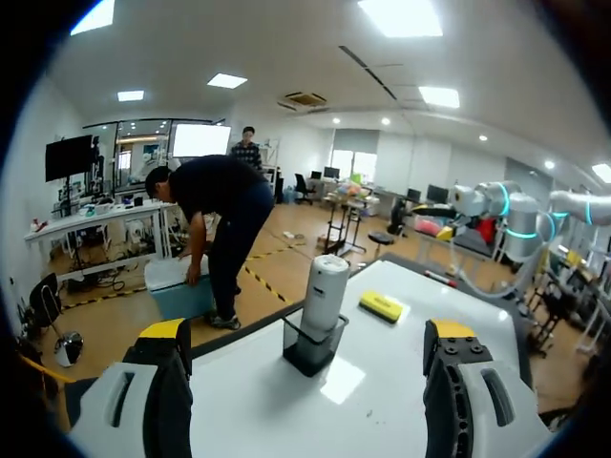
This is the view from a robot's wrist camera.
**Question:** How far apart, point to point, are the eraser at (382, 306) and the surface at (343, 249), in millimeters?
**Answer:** 2426 millimeters

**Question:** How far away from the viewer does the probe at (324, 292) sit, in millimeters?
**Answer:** 236 millimeters

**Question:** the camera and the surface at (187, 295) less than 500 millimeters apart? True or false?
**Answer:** False

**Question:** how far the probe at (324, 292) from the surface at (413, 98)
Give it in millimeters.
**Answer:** 3756 millimeters

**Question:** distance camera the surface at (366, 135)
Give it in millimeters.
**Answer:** 4738 millimeters

